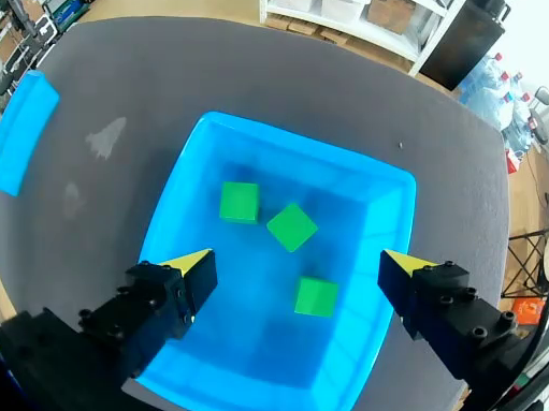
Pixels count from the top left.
[request] I'm curious how wide the green cube seen at (292, 226) is.
[reply] about 2.9 cm
